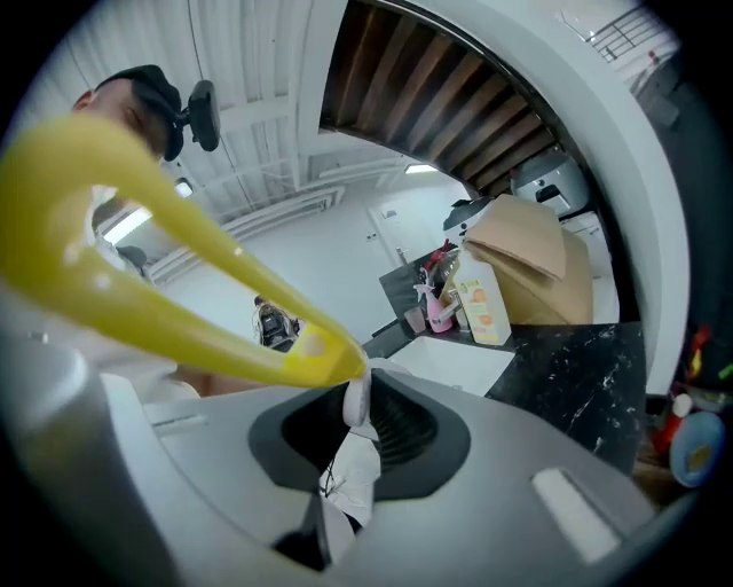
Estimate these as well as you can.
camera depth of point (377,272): 282.8 centimetres.
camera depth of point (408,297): 114.2 centimetres.
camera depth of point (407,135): 151.9 centimetres.
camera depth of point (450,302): 64.3 centimetres.
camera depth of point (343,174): 215.2 centimetres.
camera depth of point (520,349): 33.5 centimetres.
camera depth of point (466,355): 44.7 centimetres.
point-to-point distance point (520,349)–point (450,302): 32.7 centimetres.
